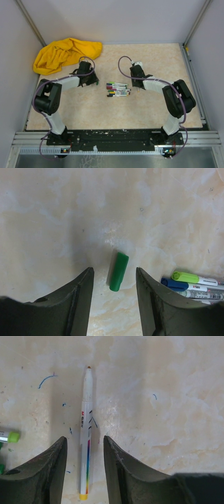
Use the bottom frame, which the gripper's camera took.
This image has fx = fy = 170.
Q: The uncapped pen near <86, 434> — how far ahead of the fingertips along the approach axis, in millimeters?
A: 11 millimeters
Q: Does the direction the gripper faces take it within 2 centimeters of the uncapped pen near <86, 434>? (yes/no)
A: Yes
